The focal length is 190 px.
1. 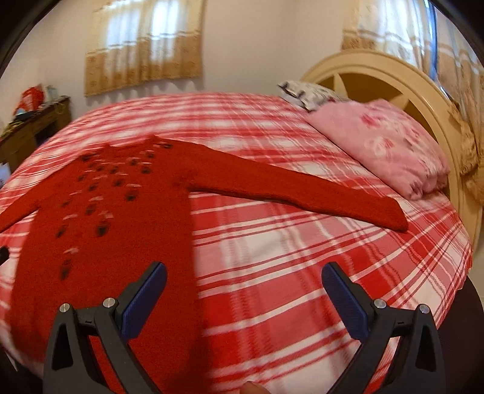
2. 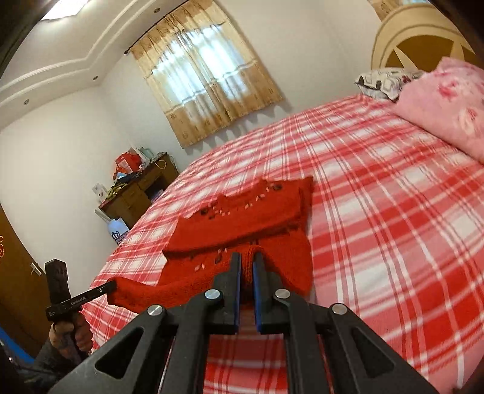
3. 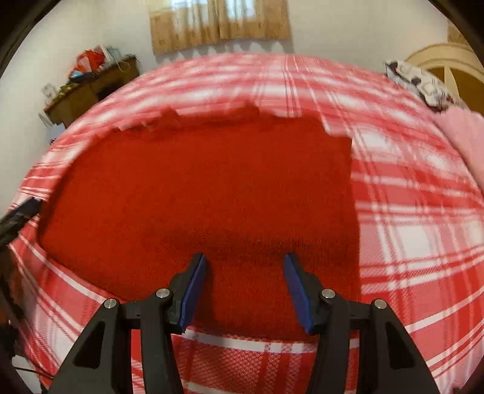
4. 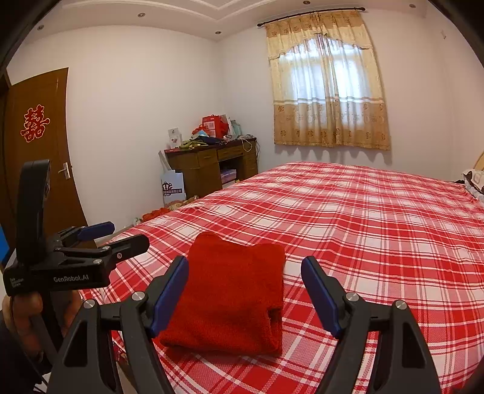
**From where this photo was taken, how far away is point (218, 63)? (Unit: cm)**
Close to 232.7 cm.

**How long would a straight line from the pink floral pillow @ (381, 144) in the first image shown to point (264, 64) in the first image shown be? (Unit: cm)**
Roughly 201.3 cm.

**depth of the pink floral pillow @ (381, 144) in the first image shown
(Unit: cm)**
The depth is 39.9 cm.

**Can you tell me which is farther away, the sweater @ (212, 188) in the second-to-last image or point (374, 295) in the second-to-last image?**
The sweater @ (212, 188) in the second-to-last image is deeper.

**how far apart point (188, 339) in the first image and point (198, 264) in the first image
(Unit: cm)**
It comes to 8.3 cm.

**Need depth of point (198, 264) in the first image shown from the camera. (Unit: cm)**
19.0 cm, roughly.

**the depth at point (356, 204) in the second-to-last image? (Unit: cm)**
The depth is 15.7 cm.

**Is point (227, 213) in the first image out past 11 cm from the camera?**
yes

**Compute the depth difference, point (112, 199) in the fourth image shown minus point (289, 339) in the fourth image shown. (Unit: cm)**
142.8 cm more distance.

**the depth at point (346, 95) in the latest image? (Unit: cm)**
158.4 cm, roughly.

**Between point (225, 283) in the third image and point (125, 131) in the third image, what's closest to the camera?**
It's point (225, 283) in the third image.

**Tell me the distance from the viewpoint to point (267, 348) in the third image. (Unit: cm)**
Roughly 9.2 cm.

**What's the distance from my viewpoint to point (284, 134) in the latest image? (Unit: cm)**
Approximately 224.9 cm.

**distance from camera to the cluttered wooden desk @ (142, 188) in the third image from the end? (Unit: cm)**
It's 203.3 cm away.

